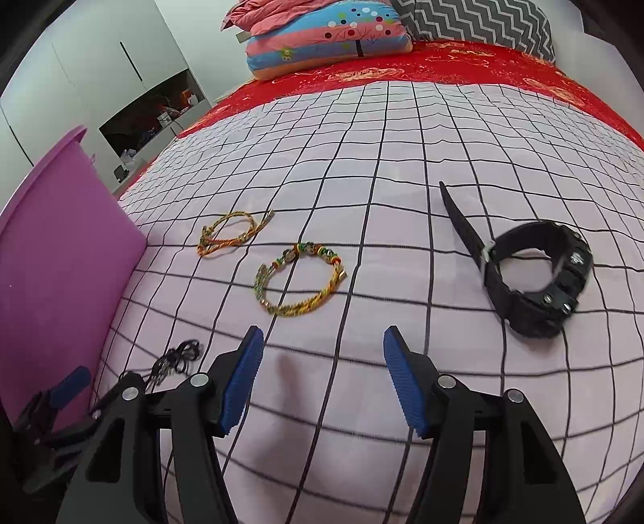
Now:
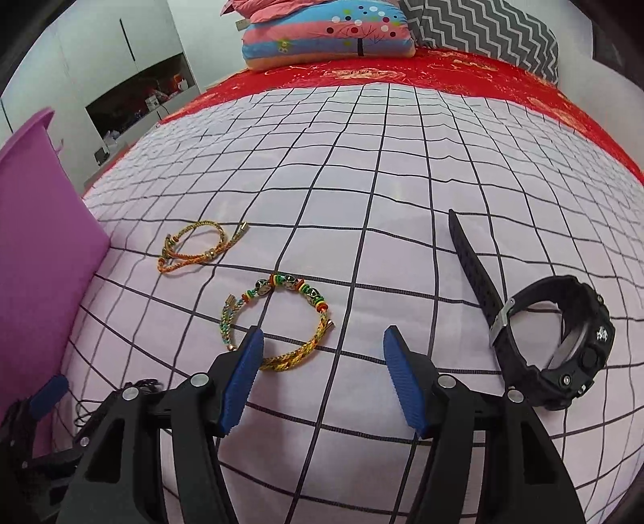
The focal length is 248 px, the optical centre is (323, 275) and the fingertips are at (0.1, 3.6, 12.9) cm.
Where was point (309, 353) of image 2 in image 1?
[326, 295]
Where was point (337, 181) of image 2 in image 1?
[345, 171]
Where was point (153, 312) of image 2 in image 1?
[195, 289]
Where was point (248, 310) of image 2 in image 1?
[277, 275]
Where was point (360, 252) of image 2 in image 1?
[366, 221]
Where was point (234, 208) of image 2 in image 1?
[260, 201]
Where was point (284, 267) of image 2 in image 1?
[305, 239]
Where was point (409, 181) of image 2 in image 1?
[407, 164]
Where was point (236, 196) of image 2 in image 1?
[261, 191]
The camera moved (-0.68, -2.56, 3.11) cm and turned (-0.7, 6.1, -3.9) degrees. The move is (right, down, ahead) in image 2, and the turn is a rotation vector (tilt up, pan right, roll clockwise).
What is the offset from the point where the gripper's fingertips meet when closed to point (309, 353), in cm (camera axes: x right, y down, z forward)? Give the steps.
Match in image 1: (326, 295)
Lens distortion: small
With the camera's turn undone = (326, 295) rotated by (0.7, -6.1, 3.9) degrees = (298, 291)
Shift in y = 291 - 353 = -62 px
Pixels from centre = 291 - 275 = 16 px
Depth = (focal length * move down - pixels from centre * move ahead) / shift = (248 * (-2.56) - 16 * 3.11) / (-62) = (-634.88 - 49.76) / (-62) = -684.64 / (-62) = 11.0 cm
Right of the camera = (x - centre x) * depth / focal length = (309 - 323) * 11.0 / 248 = -0.6 cm
Down from the camera = (y - centre y) * depth / focal length = (353 - 275) * 11.0 / 248 = 3.5 cm
From the fingertips = (right, down, depth) - fingertips = (-0.6, 3.5, 11.0) - (0.1, 3.6, 12.9) = (-0.7, -0.1, -1.9) cm
Between the fingers? yes
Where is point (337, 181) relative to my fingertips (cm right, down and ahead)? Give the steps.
Match in image 1: (345, 171)
Lens distortion: too large to triangulate
Depth ≈ 19.1 cm
Right of the camera ≈ 1.1 cm
Down from the camera ≈ -7.5 cm
From the fingertips = (right, down, depth) - fingertips = (1.1, -7.5, 19.1) - (0.1, 3.6, 12.9) = (1.0, -11.1, 6.2) cm
Between the fingers? no
